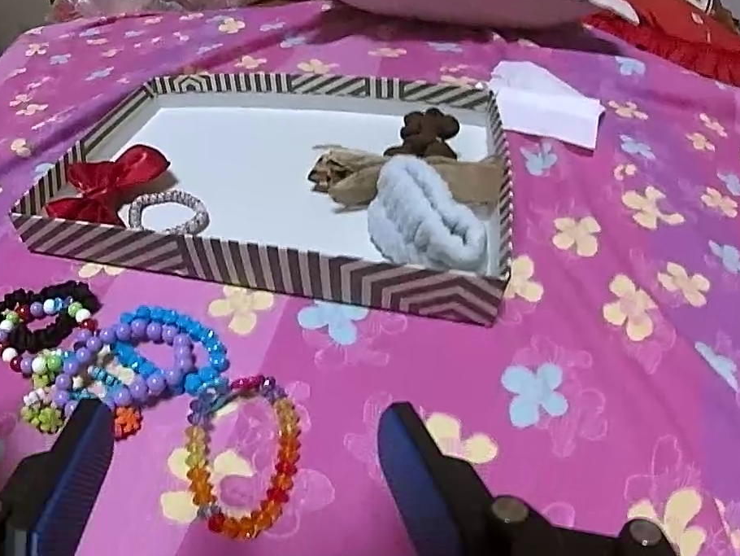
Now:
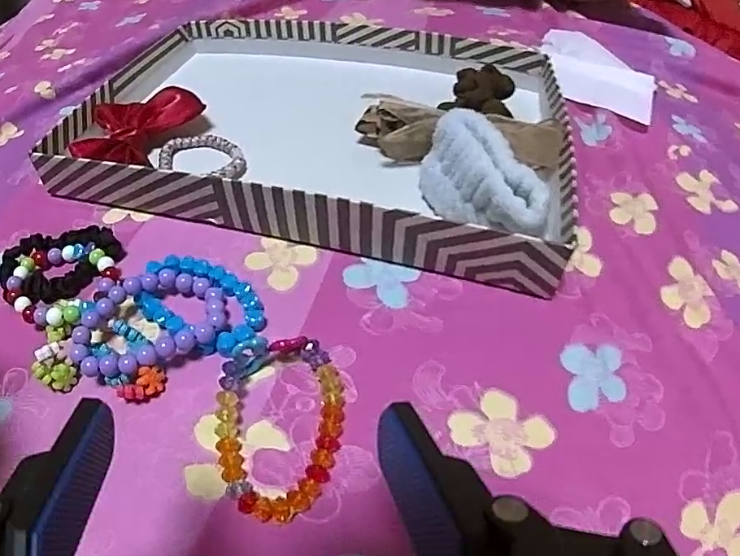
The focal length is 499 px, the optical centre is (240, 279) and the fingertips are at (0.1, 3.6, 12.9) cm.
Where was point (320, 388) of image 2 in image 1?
[278, 420]
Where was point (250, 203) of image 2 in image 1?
[210, 256]
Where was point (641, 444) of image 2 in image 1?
[582, 453]
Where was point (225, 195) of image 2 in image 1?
[188, 250]
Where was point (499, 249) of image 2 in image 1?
[438, 285]
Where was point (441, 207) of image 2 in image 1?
[387, 249]
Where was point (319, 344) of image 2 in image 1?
[275, 381]
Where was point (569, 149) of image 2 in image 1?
[508, 184]
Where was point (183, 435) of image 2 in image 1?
[158, 466]
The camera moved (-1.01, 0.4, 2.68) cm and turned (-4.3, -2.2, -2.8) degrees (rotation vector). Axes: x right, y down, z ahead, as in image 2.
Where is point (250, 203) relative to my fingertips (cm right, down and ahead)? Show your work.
Match in image 1: (210, 256)
Lens distortion: small
With the camera's turn undone = (210, 256) rotated by (4.3, 2.2, 2.8) degrees = (231, 217)
Disparity in x = 231 - 250 = -19 px
Pixels from centre = 231 - 240 = -9 px
Depth = (focal length * move right - pixels from centre * move ahead) / disparity = (499 * (-1.01) - (-9) * 2.68) / (-19) = (-503.99 - (-24.12)) / (-19) = -479.87 / (-19) = 25.3 cm
Right of the camera = (x - centre x) * depth / focal length = (250 - 240) * 25.3 / 499 = 0.5 cm
Down from the camera = (y - centre y) * depth / focal length = (203 - 279) * 25.3 / 499 = -3.9 cm
Offset = (right, down, depth) - fingertips = (0.5, -3.9, 25.3) - (0.1, 3.6, 12.9) = (0.4, -7.5, 12.4) cm
Would the fingertips close on that exact spot? no
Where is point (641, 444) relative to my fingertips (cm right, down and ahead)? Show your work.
Match in image 1: (582, 453)
Lens distortion: too large to triangulate
Estimated depth ≈ 15.5 cm
Right of the camera ≈ 17.4 cm
Down from the camera ≈ 7.2 cm
Offset = (right, down, depth) - fingertips = (17.4, 7.2, 15.5) - (0.1, 3.6, 12.9) = (17.3, 3.6, 2.6) cm
Would the fingertips close on that exact spot? no
